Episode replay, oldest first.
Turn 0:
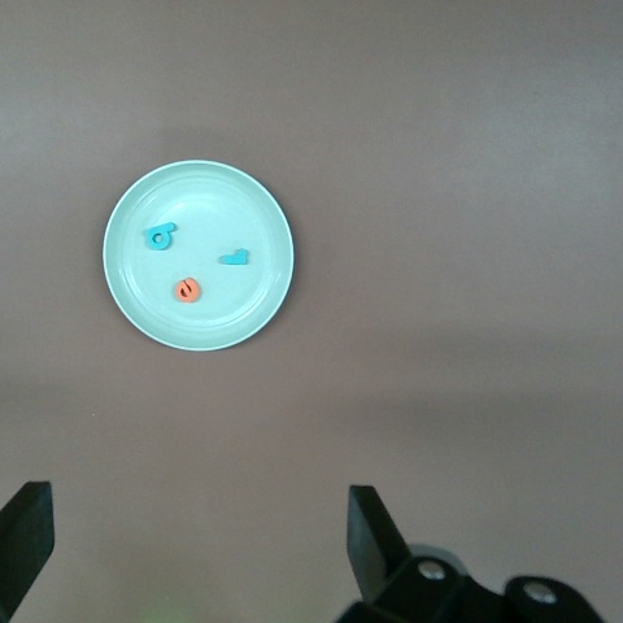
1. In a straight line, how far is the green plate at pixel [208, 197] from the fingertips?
The green plate at pixel [208, 197] is 40.9 cm away.
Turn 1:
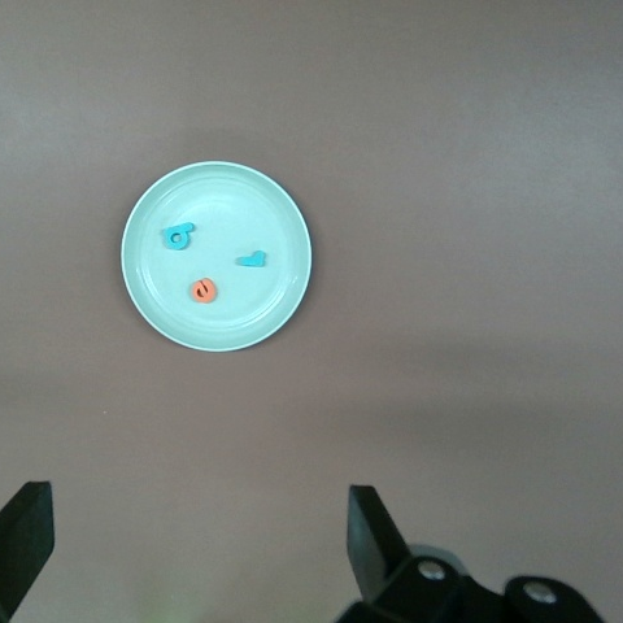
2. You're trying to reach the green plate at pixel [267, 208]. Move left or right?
Pretty sure it's right.
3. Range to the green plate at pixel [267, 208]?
The green plate at pixel [267, 208] sits about 53.0 cm away.
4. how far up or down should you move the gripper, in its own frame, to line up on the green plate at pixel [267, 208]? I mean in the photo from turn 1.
I'd say 12.7 cm up.
